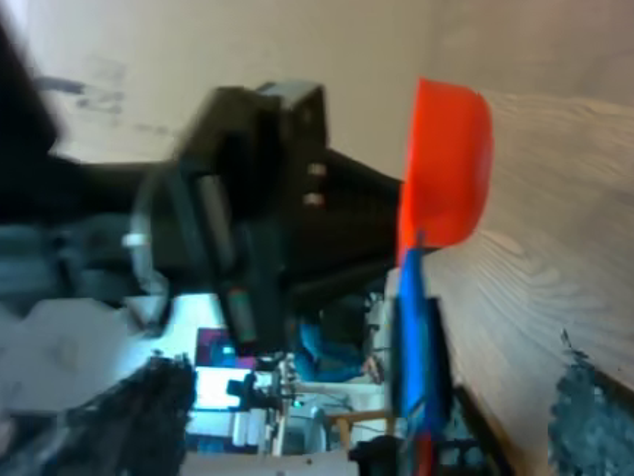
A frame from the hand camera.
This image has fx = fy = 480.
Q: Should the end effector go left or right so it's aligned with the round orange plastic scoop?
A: right
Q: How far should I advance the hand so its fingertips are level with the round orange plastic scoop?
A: 6.7 cm
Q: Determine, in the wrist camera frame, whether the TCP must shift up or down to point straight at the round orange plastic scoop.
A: up
